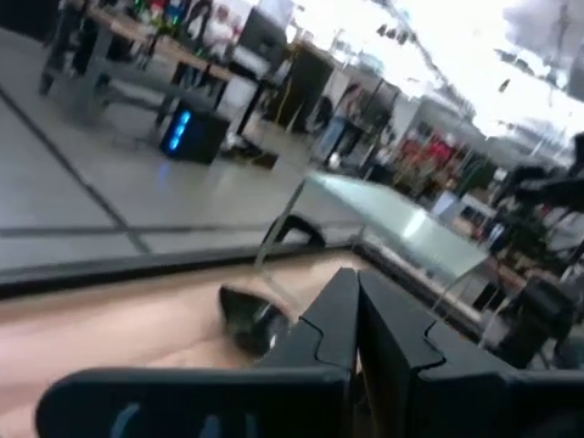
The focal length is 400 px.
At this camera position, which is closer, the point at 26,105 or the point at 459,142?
the point at 26,105

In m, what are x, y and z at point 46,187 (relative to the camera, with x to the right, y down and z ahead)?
(-1.295, -0.164, 2.194)

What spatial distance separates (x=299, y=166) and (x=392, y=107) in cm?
137.0

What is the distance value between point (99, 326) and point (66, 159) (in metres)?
2.628

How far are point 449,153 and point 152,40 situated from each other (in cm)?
334.3

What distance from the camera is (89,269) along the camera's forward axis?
373 mm

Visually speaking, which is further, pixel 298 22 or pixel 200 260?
pixel 298 22

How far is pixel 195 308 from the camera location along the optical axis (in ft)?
1.350

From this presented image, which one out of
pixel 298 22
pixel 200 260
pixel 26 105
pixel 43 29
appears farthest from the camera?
pixel 298 22

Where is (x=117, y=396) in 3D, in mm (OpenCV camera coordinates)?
(-15, 16, 36)

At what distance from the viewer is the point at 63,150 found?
2696 mm

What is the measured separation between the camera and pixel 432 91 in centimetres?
455.8

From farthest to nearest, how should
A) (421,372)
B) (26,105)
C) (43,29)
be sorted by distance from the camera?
(43,29) > (26,105) > (421,372)

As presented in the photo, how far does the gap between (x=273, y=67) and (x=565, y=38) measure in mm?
3101

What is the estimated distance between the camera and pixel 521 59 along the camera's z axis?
4.108 meters

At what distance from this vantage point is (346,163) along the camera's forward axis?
502.1 centimetres

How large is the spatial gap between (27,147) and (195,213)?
1.047 metres

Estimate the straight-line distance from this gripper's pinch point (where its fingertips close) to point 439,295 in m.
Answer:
0.731

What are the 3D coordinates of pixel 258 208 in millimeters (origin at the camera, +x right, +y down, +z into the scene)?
(-286, -90, 3513)

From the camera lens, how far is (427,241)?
496 mm

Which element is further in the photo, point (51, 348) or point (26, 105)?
point (26, 105)

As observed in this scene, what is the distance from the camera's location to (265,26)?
4304 mm

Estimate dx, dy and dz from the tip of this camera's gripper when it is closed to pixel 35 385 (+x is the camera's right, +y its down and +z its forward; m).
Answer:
(-0.182, 0.086, 0.155)

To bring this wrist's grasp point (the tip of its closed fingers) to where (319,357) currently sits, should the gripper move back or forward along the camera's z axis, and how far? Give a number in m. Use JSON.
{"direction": "back", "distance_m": 0.048}

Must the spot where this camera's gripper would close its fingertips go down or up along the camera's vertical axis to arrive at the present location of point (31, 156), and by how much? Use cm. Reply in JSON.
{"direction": "up", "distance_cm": 38.6}

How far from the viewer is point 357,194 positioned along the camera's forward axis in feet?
1.749

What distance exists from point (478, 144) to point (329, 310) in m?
4.980
